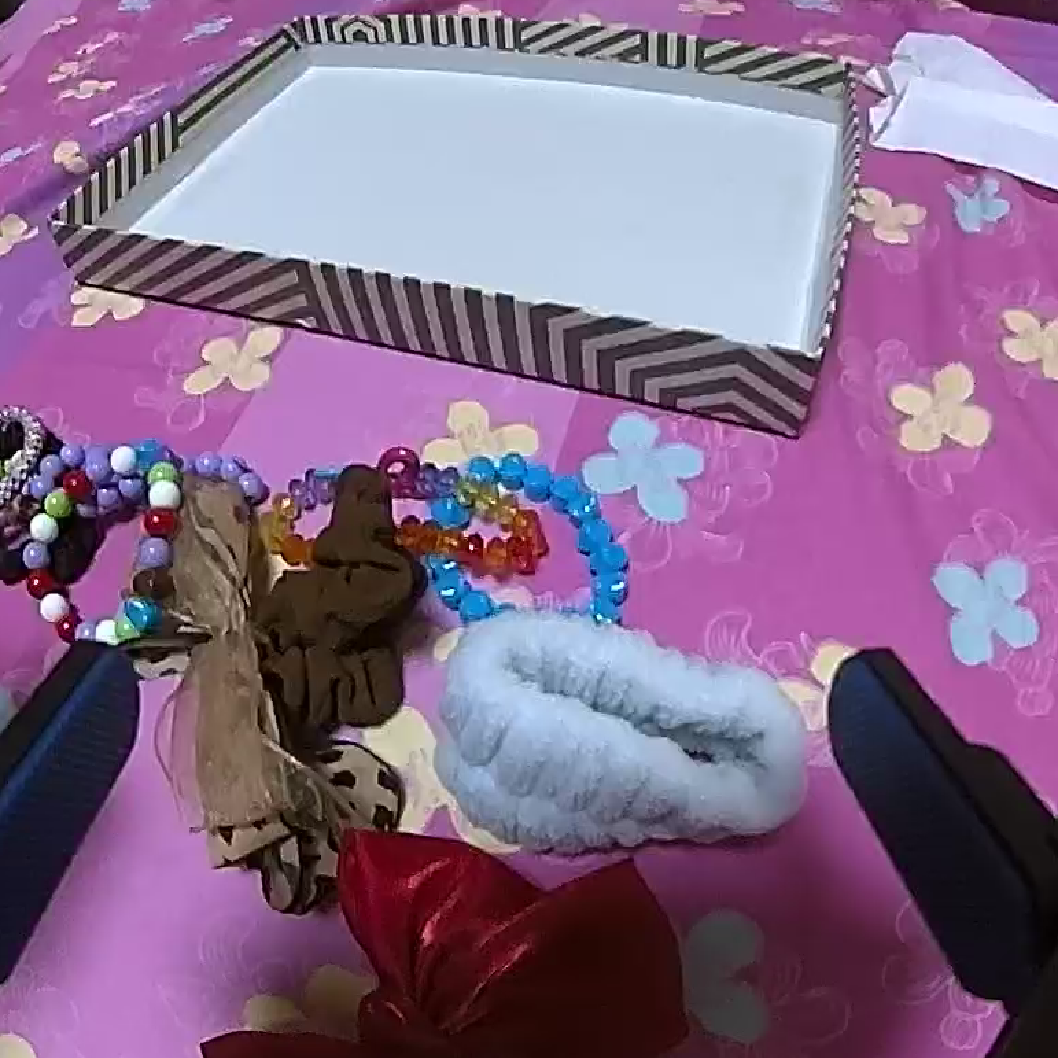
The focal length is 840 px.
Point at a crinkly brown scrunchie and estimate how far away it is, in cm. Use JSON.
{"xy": [350, 612], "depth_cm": 19.5}
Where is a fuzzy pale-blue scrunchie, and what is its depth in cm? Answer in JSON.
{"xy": [625, 749], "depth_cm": 15.7}
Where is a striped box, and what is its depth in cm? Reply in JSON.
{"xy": [460, 324], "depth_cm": 28.1}
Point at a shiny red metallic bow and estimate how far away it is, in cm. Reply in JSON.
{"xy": [460, 996], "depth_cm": 14.5}
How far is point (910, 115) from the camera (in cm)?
38.2
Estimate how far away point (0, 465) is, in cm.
27.4
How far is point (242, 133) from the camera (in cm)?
44.6
